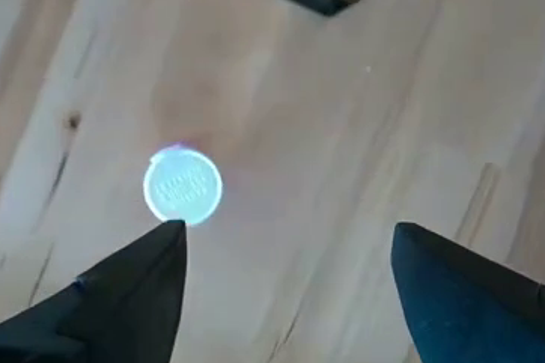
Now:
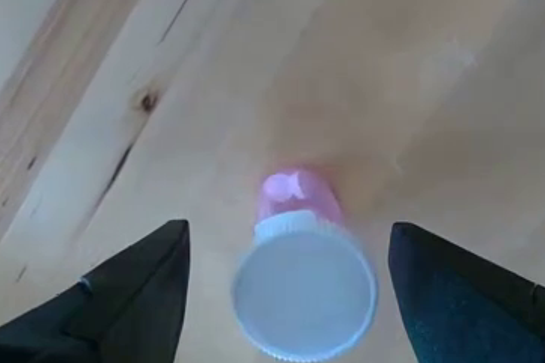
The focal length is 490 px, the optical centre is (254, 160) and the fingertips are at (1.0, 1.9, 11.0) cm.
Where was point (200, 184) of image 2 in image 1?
[117, 171]
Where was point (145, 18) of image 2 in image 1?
[61, 68]
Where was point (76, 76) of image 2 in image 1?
[20, 114]
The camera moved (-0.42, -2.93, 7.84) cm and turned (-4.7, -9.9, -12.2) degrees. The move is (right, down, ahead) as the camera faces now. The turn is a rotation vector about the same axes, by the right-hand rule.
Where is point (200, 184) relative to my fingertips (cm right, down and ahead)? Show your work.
In image 1: (117, 171)
Lens distortion: small
Without the rotation = (117, 171) rotated by (4.7, 9.9, 12.2) degrees = (209, 112)
Parallax in y = 112 − 184 = -72 px
Pixels from centre = 112 − 160 = -48 px
Depth = (focal length × move down − pixels from centre × move ahead) / parallax = (490 × (-2.93) − (-48) × 7.84) / (-72) = (-1435.7 − (-376.32)) / (-72) = -1059.38 / (-72) = 14.7 cm
Right of the camera = (x − centre x) × depth / focal length = (200 − 254) × 14.7 / 490 = -1.6 cm
Down from the camera = (y − centre y) × depth / focal length = (184 − 160) × 14.7 / 490 = 0.7 cm
From the fingertips = (right, down, depth) − fingertips = (-1.6, 0.7, 14.7) − (1.0, 1.9, 11.0) = (-2.6, -1.2, 3.7) cm
Between the fingers? no
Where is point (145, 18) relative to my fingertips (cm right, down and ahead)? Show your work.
In image 1: (61, 68)
Lens distortion: small, but there's too little parallax to triangulate reliably
Depth ≈ 13.5 cm
Right of the camera = (x − centre x) × depth / focal length = (145 − 254) × 13.5 / 490 = -3.0 cm
Down from the camera = (y − centre y) × depth / focal length = (18 − 160) × 13.5 / 490 = -3.9 cm
From the fingertips = (right, down, depth) − fingertips = (-3.0, -3.9, 13.5) − (1.0, 1.9, 11.0) = (-4.0, -5.8, 2.5) cm
Between the fingers? no
